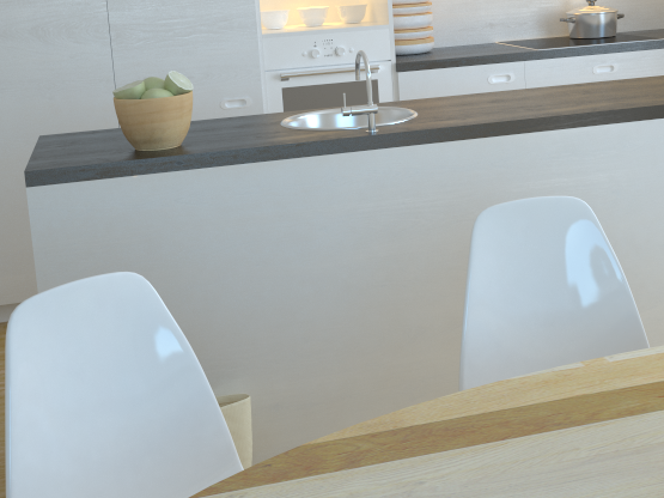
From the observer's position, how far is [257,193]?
2.76 meters

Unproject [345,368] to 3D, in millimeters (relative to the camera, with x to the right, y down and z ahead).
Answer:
(38, 318, 2934)

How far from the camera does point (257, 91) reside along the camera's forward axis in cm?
450

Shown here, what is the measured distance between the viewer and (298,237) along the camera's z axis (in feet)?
9.24

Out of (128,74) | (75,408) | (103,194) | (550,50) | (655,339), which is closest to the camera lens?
(75,408)

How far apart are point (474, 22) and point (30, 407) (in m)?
3.90

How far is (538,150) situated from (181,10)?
6.63 feet

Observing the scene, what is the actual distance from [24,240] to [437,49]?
6.88 feet

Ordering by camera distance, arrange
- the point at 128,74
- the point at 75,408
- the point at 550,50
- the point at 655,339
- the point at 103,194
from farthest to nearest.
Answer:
the point at 550,50 → the point at 128,74 → the point at 655,339 → the point at 103,194 → the point at 75,408

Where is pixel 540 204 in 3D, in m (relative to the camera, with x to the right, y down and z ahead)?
(0.43, -0.09, 2.18)

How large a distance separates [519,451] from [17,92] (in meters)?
3.33

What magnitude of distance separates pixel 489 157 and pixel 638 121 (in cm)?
45

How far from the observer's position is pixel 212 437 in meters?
1.98

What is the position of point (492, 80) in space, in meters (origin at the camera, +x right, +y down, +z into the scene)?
(0.72, -0.75, 4.70)

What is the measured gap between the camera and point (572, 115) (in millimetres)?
2889

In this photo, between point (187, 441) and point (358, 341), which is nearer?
point (187, 441)

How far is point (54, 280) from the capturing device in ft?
8.91

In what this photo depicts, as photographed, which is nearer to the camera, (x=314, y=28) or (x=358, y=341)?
(x=358, y=341)

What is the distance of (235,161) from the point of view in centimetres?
273

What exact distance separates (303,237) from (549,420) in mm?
1331

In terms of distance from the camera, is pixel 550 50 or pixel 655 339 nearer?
pixel 655 339

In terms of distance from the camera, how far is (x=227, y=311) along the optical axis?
2.83 meters

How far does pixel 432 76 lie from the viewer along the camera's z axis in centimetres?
464
